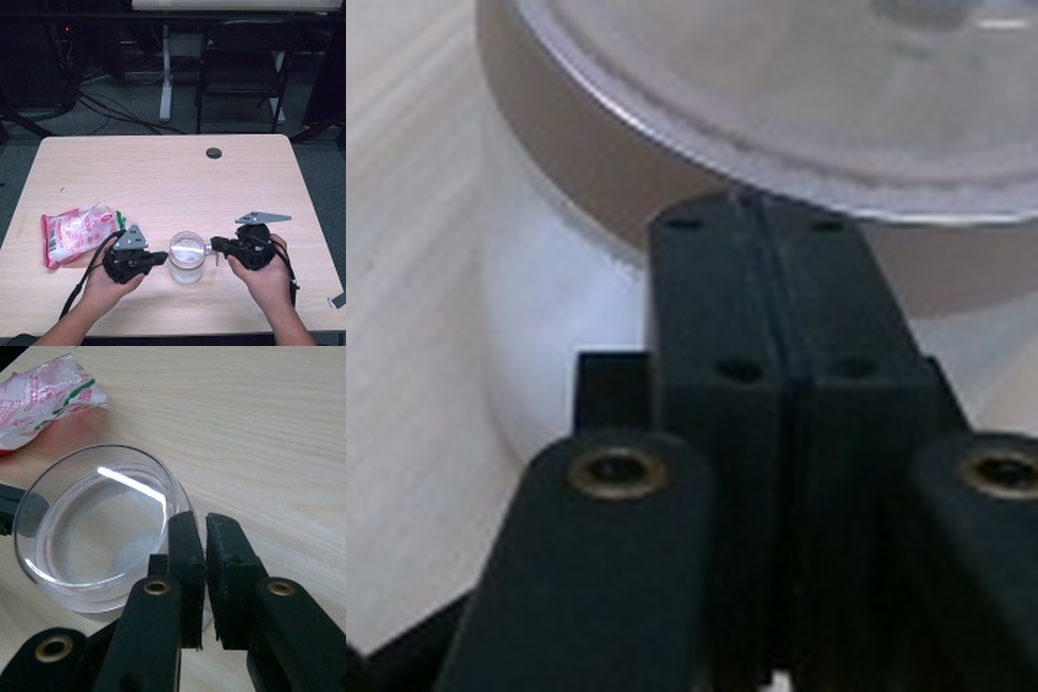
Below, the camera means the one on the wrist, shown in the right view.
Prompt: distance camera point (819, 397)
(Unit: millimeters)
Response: About 83 mm

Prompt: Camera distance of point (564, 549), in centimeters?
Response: About 6.9 cm

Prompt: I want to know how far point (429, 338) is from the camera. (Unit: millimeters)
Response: About 197 mm

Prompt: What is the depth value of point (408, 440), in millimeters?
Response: About 187 mm

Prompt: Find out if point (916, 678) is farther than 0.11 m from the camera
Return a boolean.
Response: False

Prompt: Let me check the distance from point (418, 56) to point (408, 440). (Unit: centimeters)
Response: About 8.3 cm

